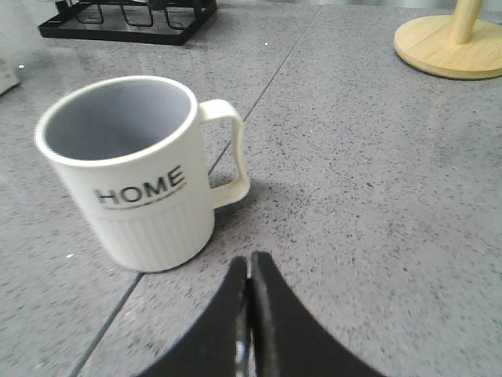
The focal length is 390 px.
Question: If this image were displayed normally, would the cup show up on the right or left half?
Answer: Left

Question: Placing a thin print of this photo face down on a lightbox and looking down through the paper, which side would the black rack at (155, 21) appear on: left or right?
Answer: Right

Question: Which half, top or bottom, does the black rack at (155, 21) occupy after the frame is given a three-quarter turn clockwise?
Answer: Bottom

